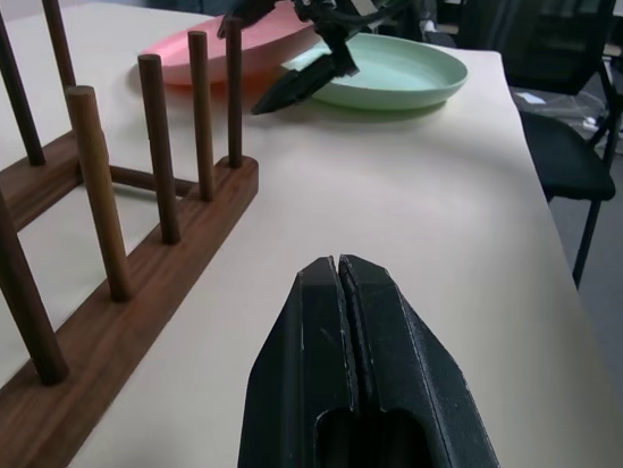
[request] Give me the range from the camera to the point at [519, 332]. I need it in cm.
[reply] 19.3 cm.
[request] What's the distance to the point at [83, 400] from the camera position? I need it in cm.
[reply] 13.1 cm.
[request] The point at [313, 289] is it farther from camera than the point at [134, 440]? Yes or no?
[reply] No.
